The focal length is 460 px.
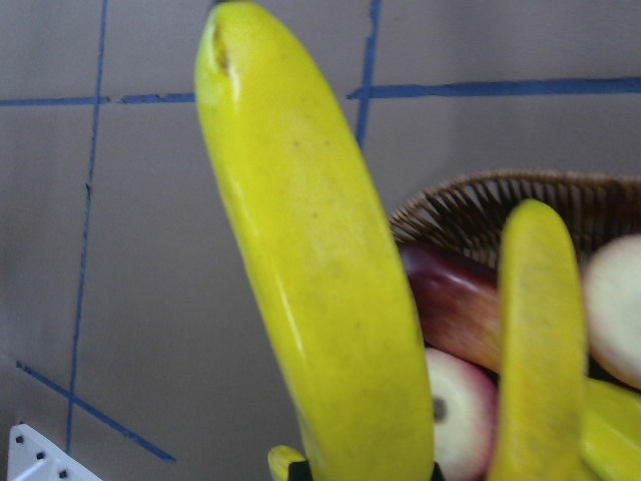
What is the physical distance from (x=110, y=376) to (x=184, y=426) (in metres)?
0.14

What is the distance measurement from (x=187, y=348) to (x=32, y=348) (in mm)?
342

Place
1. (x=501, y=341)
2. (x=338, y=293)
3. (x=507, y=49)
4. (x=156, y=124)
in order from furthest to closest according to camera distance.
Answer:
1. (x=156, y=124)
2. (x=507, y=49)
3. (x=501, y=341)
4. (x=338, y=293)

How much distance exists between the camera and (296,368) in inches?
4.21

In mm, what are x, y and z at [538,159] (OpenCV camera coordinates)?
(146, -53, 312)

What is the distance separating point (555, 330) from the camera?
22.4cm

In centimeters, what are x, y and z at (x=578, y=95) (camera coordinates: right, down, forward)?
(16.6, -9.3, 30.0)

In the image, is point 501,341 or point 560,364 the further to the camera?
point 501,341

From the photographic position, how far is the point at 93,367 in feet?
1.97

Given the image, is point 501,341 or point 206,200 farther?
point 206,200

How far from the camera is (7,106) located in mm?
740

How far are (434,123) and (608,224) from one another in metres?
0.14

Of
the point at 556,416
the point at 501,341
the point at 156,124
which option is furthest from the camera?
the point at 156,124

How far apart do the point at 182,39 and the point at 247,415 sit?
1.327 feet

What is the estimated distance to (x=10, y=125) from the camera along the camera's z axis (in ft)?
2.40

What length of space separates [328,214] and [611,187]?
0.705 ft

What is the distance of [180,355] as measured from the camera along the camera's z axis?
50.8 cm

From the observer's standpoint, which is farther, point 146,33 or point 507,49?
point 146,33

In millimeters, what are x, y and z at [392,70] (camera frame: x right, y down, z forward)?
(56, -135, 372)

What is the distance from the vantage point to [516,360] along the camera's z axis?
0.23 meters

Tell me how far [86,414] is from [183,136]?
390 mm

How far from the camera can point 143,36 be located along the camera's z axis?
548mm

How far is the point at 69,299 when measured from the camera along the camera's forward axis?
2.076ft
